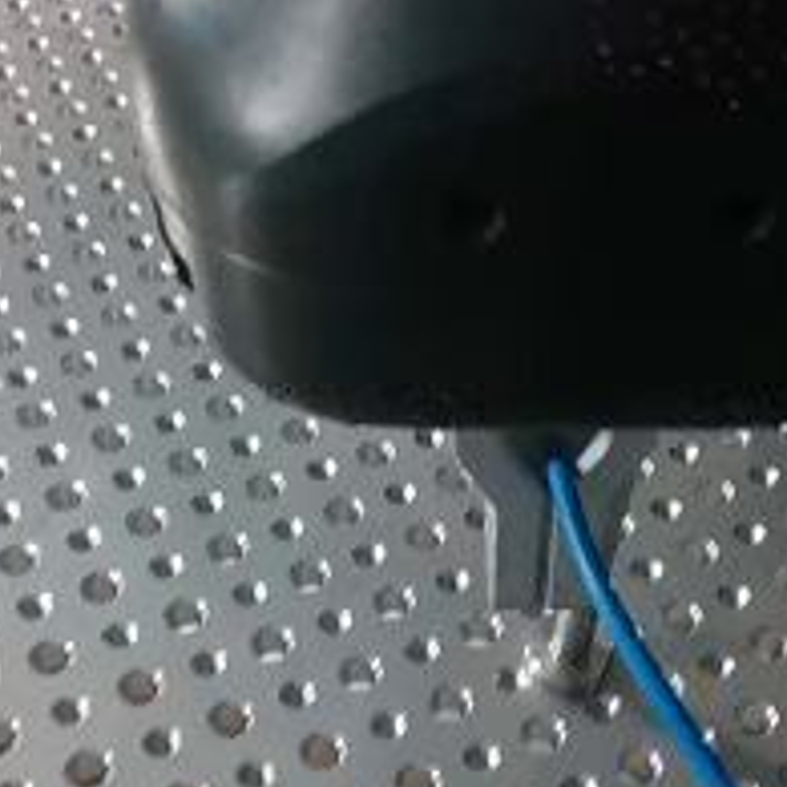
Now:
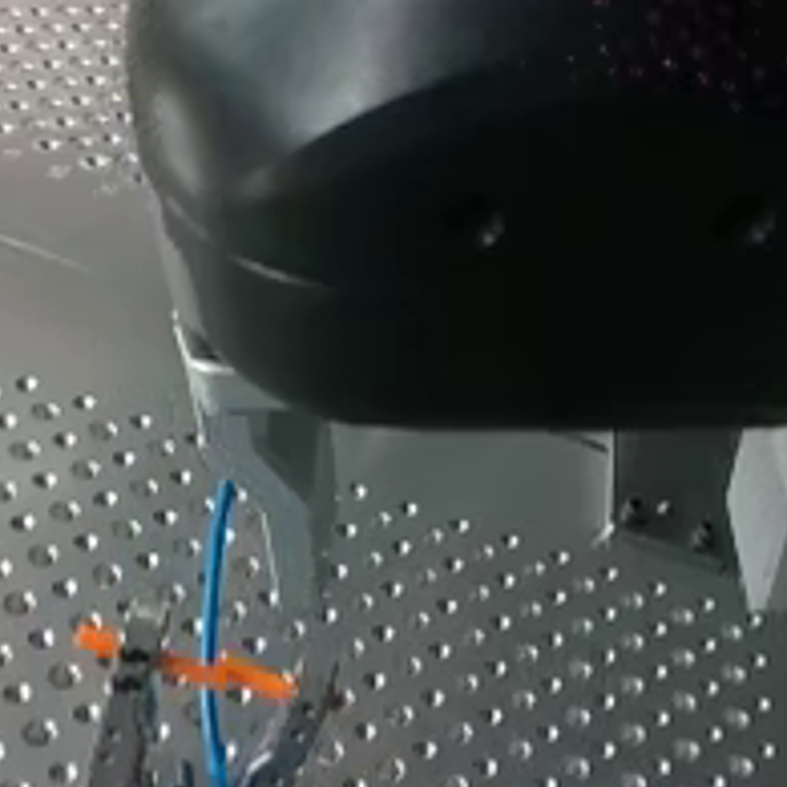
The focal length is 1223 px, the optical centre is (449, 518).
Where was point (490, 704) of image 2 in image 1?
out of view
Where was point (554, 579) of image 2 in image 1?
out of view
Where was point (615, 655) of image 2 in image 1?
out of view
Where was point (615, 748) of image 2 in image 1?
out of view
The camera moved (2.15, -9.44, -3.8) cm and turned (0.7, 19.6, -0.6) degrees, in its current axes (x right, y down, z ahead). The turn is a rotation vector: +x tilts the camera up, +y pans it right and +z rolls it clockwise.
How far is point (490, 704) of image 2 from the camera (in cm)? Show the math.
Same point in image 1: out of view, so can't triangulate
Estimated depth: about 40.0 cm
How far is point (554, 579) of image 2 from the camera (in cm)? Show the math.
Same point in image 1: out of view, so can't triangulate
Estimated depth: about 44.9 cm
